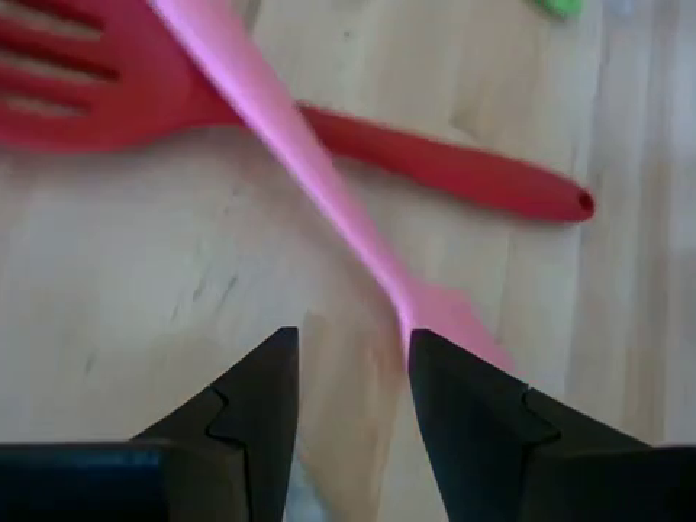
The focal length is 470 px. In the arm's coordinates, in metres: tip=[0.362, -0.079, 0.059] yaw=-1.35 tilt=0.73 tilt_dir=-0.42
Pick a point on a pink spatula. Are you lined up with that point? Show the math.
Pink spatula: pixel (324, 203)
Spot straight below the gripper: (276, 353)
Offset right in the picture: about 0.006 m
Offset up in the picture: about 0.045 m
Picture right, in the arm's axes = (cos(yaw), sin(yaw)) = (cos(-1.35), sin(-1.35)) = (0.219, -0.976)
Picture up, in the arm's axes = (-sin(yaw), cos(yaw)) = (0.976, 0.219)
Move = offset right * picture right + offset up * picture up = 0.006 * (0.219, -0.976) + 0.045 * (0.976, 0.219) = (0.045, 0.004) m
Target = tip + move = (0.362, -0.079) + (0.045, 0.004) = (0.407, -0.075) m
Length of the move = sqrt(0.045^2 + 0.004^2) = 0.045 m
Lined up (within 0.02 m)? 0.045 >= 0.02, so no
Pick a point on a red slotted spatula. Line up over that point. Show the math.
Red slotted spatula: pixel (121, 102)
Spot straight below the gripper: (276, 353)
Offset right in the picture: about -0.054 m
Offset up in the picture: about 0.064 m
Picture right, in the arm's axes = (cos(yaw), sin(yaw)) = (cos(-1.35), sin(-1.35)) = (0.219, -0.976)
Picture up, in the arm's axes = (-sin(yaw), cos(yaw)) = (0.976, 0.219)
Move = offset right * picture right + offset up * picture up = -0.054 * (0.219, -0.976) + 0.064 * (0.976, 0.219) = (0.051, 0.067) m
Target = tip + move = (0.362, -0.079) + (0.051, 0.067) = (0.413, -0.012) m
Length of the move = sqrt(0.051^2 + 0.067^2) = 0.084 m
Lined up to begin with (within 0.02 m)? 0.084 >= 0.02, so no
